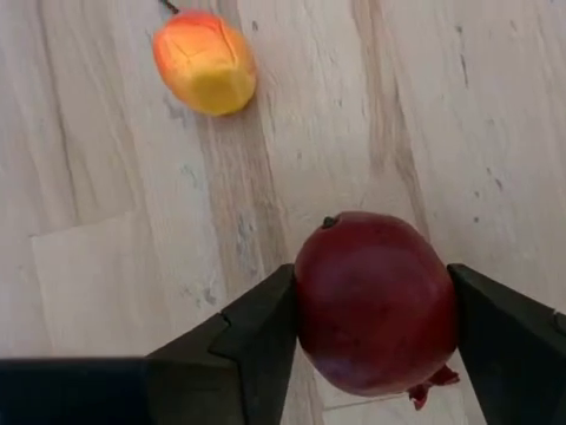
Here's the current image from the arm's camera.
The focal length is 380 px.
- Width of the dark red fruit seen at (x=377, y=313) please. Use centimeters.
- About 3.8 cm.
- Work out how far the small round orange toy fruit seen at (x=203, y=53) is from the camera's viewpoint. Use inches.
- About 4.1 in.
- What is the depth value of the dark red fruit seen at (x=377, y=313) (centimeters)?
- About 8.6 cm.
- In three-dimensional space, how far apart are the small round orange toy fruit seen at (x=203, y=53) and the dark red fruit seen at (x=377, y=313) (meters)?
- About 0.084 m.
